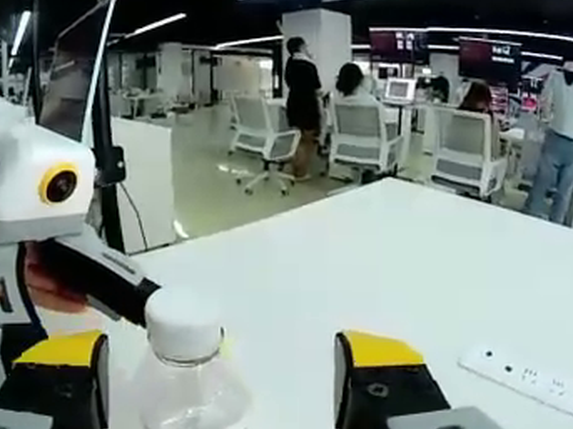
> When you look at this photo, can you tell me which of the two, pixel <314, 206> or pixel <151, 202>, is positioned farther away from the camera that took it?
pixel <151, 202>
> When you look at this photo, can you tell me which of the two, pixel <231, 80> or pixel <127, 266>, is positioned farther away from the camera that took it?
pixel <231, 80>
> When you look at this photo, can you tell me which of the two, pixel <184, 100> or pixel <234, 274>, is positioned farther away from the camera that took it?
pixel <184, 100>
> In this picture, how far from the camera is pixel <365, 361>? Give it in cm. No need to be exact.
9
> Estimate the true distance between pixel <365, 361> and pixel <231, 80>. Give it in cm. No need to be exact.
570
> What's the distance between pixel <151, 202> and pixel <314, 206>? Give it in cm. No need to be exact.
144
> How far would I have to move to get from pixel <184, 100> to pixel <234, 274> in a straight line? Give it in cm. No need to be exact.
507
